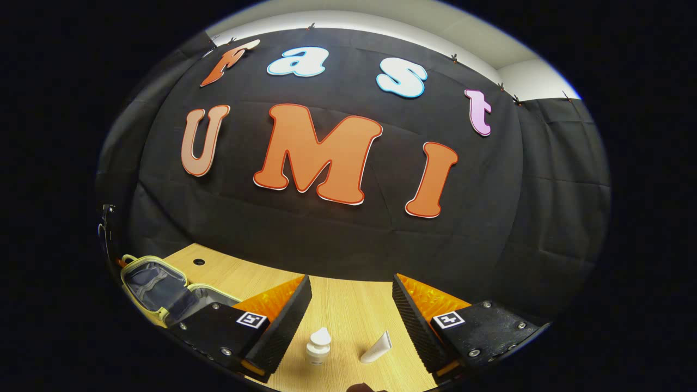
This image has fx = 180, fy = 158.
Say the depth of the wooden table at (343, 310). 463 mm
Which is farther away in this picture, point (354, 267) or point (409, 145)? point (354, 267)
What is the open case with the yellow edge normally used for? It is normally used for storing and carrying things.
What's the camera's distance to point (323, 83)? 453 mm
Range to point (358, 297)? 542 mm
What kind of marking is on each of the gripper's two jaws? Each jaw has a small square black-and-white marker on it.
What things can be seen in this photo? Large letters, a black curtain, a table, an open case, a small white container, a white tube and gripper jaws.
